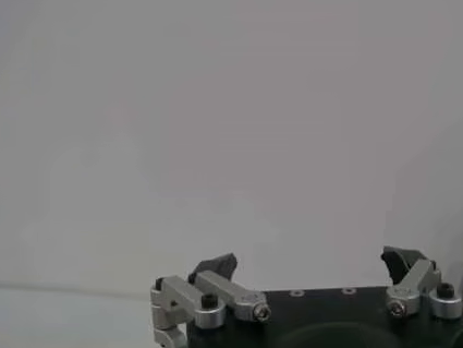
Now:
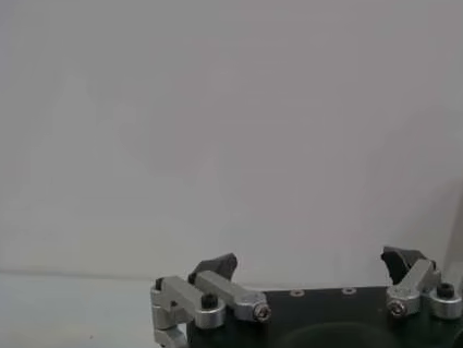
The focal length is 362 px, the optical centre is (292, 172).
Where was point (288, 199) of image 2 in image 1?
[321, 222]
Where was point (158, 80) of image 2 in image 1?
[194, 103]
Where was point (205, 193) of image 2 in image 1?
[238, 216]
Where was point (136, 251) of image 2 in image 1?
[169, 272]
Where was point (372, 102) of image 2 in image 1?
[407, 125]
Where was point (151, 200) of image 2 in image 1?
[185, 222]
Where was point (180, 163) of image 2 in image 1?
[214, 185]
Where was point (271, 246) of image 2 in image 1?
[303, 270]
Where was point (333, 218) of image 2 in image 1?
[367, 243]
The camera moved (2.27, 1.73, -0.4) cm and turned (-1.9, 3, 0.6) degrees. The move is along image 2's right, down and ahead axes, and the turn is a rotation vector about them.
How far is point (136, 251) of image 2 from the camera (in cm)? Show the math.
Same point in image 1: (169, 272)
Lens distortion: small
Without the rotation = (169, 272) rotated by (1.9, -3, -0.6) degrees = (150, 262)
Shift in x = 150 - 136 = 14 px
Pixels from centre = 150 - 292 = -142 px
Depth = (focal length · move right - pixels from centre · move ahead) / shift = (362 · 2.27 - (-142) · (-0.4)) / 14 = (821.74 - 56.8) / 14 = 764.94 / 14 = 54.6 cm
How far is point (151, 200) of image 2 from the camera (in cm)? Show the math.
Same point in image 1: (185, 222)
Lens distortion: small
Without the rotation = (185, 222) rotated by (1.9, -3, -0.6) degrees = (165, 212)
Shift in x = 165 - 151 = 14 px
Pixels from centre = 165 - 292 = -127 px
Depth = (focal length · move right - pixels from centre · move ahead) / shift = (362 · 2.27 - (-127) · (-0.4)) / 14 = (821.74 - 50.8) / 14 = 770.94 / 14 = 55.1 cm
